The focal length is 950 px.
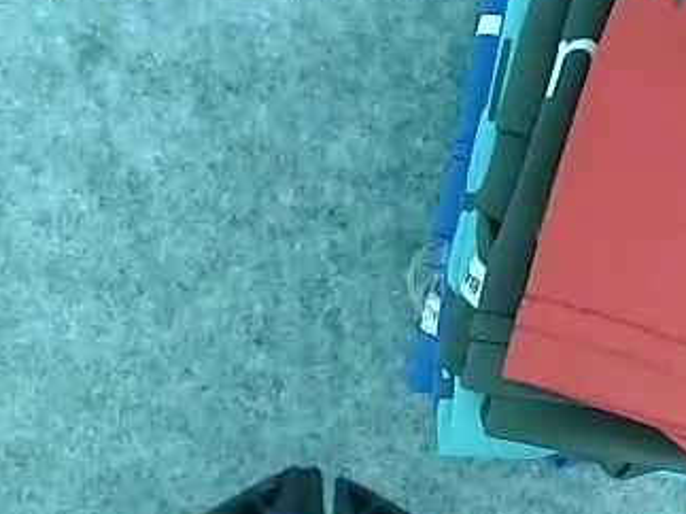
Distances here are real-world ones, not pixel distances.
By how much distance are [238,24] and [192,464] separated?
114 mm

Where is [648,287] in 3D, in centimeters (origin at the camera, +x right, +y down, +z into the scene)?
(5.9, 0.6, 18.3)

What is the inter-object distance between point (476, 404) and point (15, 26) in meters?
0.142

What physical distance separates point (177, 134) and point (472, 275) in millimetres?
83

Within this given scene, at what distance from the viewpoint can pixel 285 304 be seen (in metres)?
0.252

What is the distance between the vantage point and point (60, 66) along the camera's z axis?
0.794 feet

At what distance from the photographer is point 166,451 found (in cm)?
25.5

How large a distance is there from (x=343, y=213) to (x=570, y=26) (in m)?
0.075

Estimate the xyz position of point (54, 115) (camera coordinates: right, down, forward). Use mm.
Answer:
(-71, -34, 243)

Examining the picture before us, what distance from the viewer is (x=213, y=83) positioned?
0.244 m

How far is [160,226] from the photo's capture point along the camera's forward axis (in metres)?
0.248

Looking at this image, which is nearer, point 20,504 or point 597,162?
point 597,162

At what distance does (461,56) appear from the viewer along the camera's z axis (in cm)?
24.7

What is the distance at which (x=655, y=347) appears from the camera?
18.1 centimetres

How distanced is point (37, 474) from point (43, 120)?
0.091 metres

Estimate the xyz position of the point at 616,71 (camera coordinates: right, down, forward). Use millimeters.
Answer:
(54, -36, 189)

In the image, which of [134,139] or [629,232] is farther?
[134,139]

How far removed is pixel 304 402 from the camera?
10.06 inches

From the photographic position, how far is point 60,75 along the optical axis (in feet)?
0.795

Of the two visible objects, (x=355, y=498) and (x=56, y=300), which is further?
(x=56, y=300)

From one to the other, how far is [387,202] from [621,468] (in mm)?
89

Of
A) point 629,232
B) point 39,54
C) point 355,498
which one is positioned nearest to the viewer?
point 355,498

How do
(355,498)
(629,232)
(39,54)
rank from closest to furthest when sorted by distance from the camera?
(355,498) < (629,232) < (39,54)
